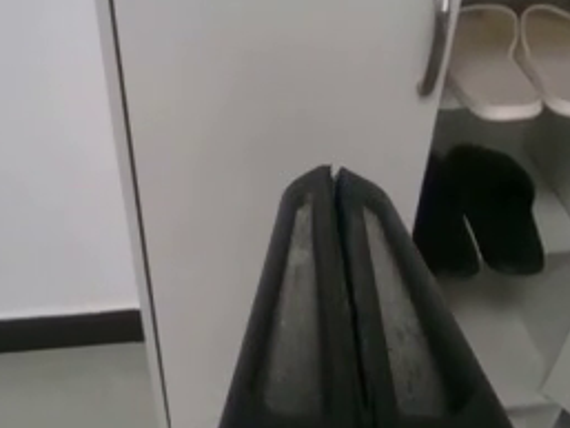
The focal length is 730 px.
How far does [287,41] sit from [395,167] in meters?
0.166

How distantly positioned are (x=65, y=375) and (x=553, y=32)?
0.842m

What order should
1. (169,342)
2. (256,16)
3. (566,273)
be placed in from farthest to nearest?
1. (566,273)
2. (169,342)
3. (256,16)

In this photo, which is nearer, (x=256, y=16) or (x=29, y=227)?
(x=256, y=16)

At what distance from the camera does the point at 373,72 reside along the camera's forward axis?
566 millimetres

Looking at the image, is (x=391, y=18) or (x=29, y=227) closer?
(x=391, y=18)

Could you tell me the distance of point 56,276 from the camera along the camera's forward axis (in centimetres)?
106.1

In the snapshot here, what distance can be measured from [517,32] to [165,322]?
455 mm

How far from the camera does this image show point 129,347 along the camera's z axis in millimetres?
1159

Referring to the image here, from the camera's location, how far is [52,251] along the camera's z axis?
1.029 metres

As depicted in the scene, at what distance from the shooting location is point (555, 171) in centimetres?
93.9

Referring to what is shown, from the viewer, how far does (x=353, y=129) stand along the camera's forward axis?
0.600 m

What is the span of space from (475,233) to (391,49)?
1.251 ft

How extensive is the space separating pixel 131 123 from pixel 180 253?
14.9cm

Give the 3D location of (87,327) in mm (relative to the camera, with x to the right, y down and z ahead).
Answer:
(-309, 177, 1131)

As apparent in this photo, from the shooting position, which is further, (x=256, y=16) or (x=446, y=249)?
(x=446, y=249)

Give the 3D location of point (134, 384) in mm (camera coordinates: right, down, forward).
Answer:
(-234, 264, 1117)

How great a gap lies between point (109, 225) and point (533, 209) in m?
0.565

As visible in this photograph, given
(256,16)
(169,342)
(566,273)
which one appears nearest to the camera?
(256,16)

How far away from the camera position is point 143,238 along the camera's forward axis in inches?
24.56

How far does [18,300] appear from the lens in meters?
1.083

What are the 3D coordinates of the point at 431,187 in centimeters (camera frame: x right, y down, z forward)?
(17.9, -3.3, 90.0)

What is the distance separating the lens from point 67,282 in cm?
107.4
